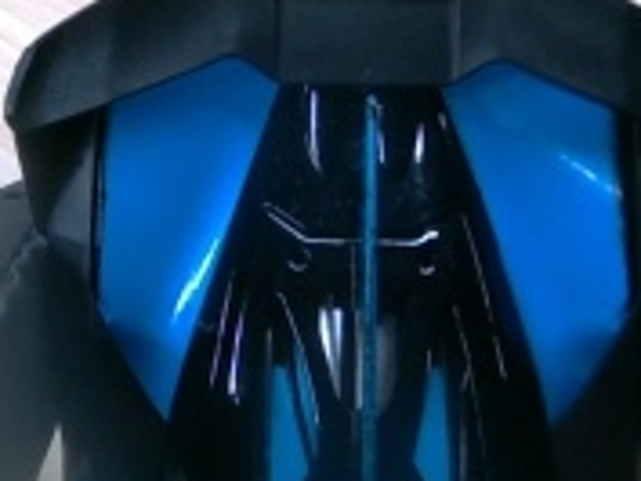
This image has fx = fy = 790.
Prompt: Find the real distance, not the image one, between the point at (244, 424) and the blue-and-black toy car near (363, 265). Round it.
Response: approx. 2 cm

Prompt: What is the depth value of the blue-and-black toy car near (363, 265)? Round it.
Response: approx. 8 cm

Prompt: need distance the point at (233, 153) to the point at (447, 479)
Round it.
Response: approx. 4 cm

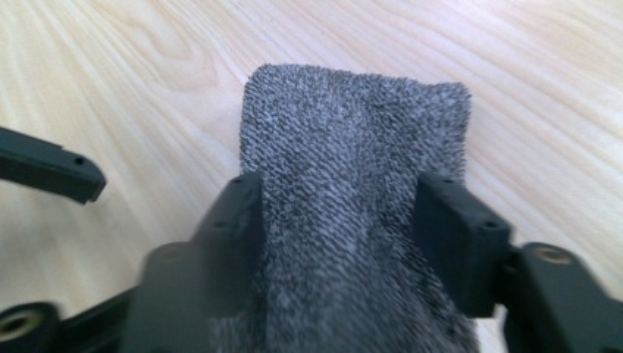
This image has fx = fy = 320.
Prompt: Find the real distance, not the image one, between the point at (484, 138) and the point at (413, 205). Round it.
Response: approx. 7 cm

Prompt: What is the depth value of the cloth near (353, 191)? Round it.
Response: approx. 10 cm

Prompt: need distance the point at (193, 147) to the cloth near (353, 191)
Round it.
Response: approx. 10 cm

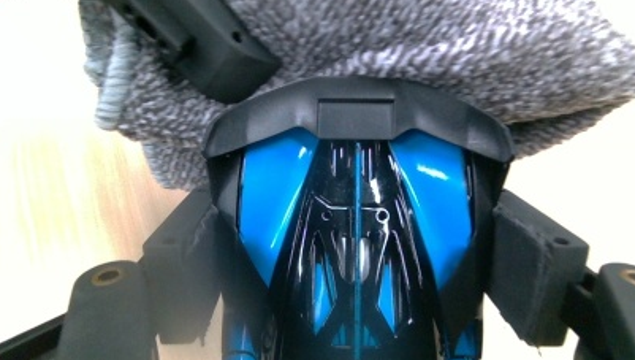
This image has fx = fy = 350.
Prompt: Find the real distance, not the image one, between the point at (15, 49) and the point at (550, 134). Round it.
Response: approx. 38 cm

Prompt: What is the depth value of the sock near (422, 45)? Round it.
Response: approx. 8 cm

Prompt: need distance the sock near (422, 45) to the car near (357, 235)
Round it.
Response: approx. 5 cm

